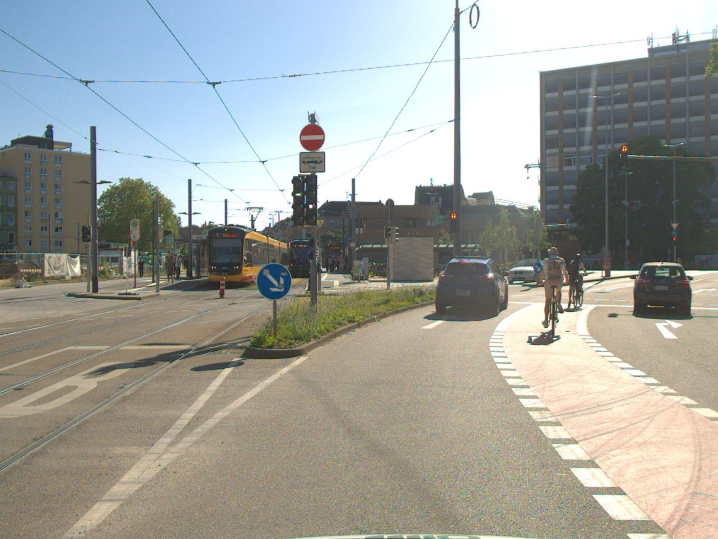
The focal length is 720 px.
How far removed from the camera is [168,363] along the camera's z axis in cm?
1103

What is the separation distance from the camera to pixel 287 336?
1281 cm

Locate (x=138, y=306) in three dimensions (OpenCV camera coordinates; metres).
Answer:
(-7.57, 1.21, 25.18)

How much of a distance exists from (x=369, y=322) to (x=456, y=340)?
3.75m

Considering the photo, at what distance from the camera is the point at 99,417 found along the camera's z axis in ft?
23.8

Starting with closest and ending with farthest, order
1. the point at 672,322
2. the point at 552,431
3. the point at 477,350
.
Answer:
1. the point at 552,431
2. the point at 477,350
3. the point at 672,322

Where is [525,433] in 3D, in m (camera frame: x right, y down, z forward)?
(1.53, 1.43, 6.60)

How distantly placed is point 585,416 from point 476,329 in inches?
344

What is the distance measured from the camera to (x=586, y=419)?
24.0 feet

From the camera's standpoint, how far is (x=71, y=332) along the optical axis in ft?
52.2

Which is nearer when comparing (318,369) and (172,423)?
(172,423)

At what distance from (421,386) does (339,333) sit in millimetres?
5393

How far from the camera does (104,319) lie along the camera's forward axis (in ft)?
64.7

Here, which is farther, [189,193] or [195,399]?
[189,193]

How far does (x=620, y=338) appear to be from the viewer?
14637 mm

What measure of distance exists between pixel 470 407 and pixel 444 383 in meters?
1.50

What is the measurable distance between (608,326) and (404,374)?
359 inches

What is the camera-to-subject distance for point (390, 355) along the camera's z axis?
11.8 metres

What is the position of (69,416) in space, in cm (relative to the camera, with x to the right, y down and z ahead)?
(-285, 138, 726)

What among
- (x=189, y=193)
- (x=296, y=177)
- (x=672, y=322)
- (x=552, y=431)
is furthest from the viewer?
(x=189, y=193)

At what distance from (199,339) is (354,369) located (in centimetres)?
497

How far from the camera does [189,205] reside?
54.2 meters

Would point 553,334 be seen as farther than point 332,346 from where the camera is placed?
Yes
